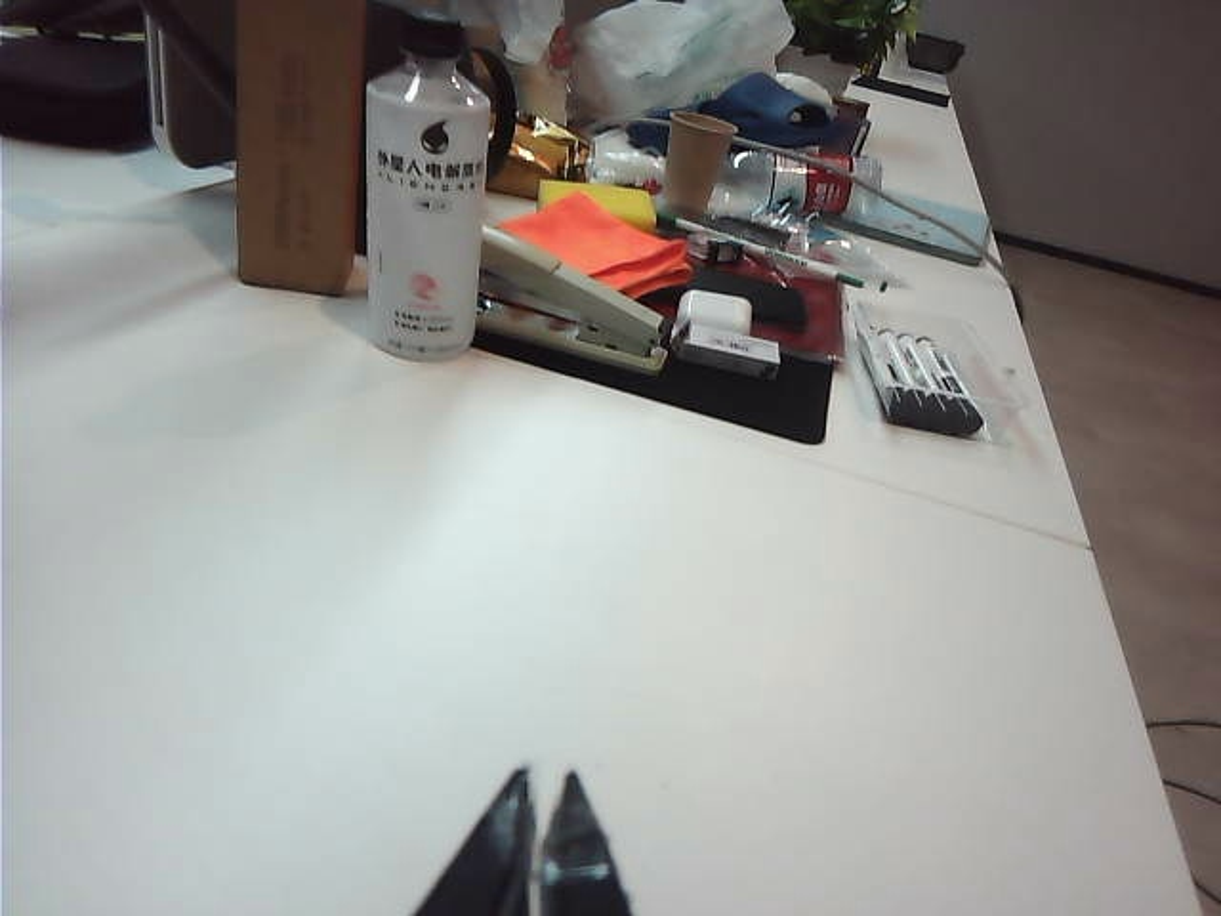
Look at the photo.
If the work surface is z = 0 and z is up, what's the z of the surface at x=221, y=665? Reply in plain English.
Its height is 0.000 meters.
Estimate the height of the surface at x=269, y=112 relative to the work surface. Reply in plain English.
Its height is 0.111 meters.
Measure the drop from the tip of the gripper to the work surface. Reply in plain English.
The drop is 0.163 meters.
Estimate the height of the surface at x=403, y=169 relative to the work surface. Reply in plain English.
It's 0.115 meters up.
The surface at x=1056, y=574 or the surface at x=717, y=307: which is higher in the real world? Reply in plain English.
The surface at x=717, y=307 is higher.
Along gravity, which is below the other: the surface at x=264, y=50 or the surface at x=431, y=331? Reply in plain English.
It's the surface at x=431, y=331.
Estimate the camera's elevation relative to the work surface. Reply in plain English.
The camera is at 0.245 meters.
